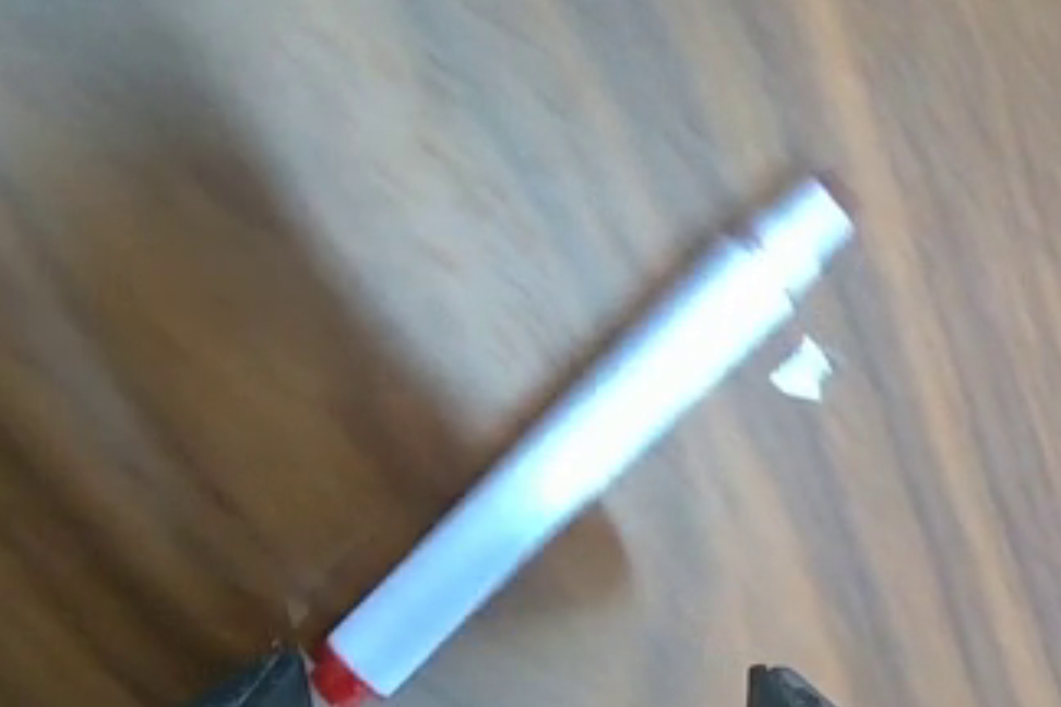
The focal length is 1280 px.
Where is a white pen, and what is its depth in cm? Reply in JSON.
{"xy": [577, 433], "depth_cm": 15.3}
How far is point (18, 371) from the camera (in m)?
0.128
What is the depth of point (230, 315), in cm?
13.5
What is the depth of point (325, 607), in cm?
15.0
